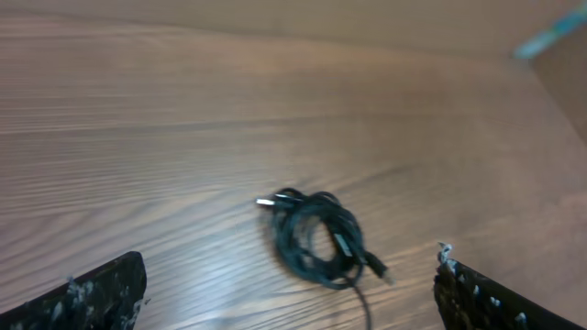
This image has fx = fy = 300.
The distance between the lens and pixel 233,194 is 0.344m.
The distance between the lens and pixel 128,279 is 0.086m.
The distance between the lens and pixel 484,104 is 0.638m.
